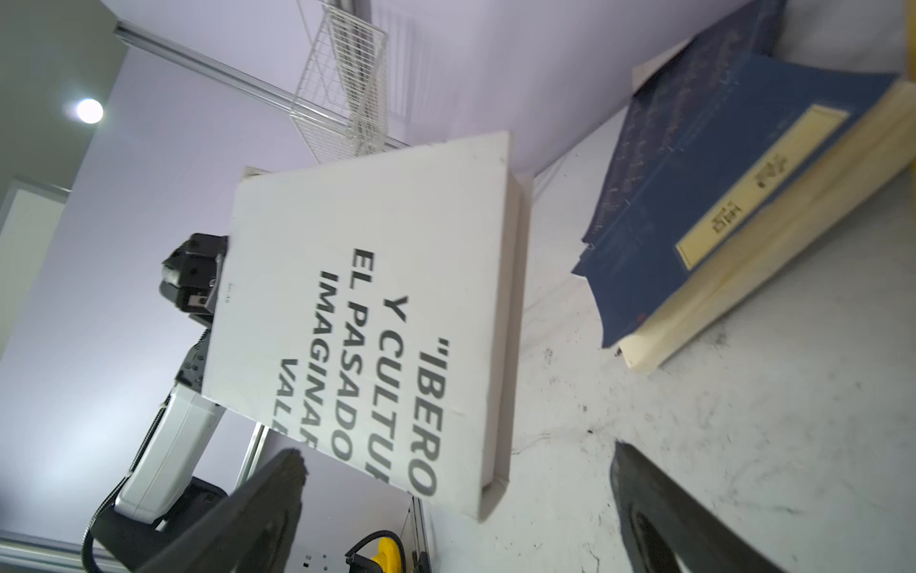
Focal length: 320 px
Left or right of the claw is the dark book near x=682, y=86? right
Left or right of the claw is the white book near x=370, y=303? left
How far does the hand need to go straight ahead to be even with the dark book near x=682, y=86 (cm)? 25.9 cm
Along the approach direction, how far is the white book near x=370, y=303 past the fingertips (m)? 0.071 m
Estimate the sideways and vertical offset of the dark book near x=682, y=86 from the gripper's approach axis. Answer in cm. right by 20.6 cm / up by 10.1 cm
